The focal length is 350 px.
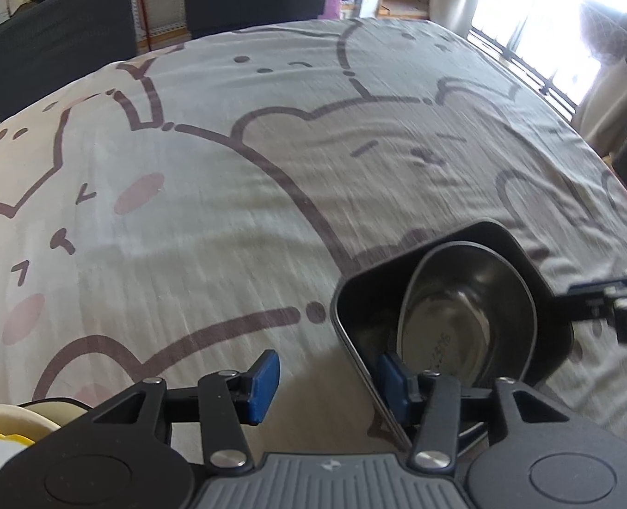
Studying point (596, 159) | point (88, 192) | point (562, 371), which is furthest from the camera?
point (596, 159)

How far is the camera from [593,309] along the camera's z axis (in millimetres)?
139

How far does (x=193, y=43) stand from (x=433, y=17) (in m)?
2.53

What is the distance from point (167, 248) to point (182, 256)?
1.4 cm

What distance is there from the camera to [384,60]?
0.41 m

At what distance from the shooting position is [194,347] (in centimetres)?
20.0

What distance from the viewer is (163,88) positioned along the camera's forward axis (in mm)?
340

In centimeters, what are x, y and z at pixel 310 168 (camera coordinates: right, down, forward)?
(-0.3, -7.2, 28.5)

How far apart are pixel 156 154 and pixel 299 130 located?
0.441 ft

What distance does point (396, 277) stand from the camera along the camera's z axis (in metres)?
0.19

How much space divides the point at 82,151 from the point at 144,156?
0.263 ft

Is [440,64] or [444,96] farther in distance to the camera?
[440,64]

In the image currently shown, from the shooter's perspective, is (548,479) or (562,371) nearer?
(548,479)

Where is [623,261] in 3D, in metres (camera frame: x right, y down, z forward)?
(0.347, 0.000, 0.271)

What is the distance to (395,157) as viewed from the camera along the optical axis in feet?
0.99

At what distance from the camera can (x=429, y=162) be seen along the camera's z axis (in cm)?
30.4

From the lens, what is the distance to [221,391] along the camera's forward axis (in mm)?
87

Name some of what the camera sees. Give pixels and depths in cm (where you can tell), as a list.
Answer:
- tray (354, 310)
- cloth (238, 217): 25.2 cm
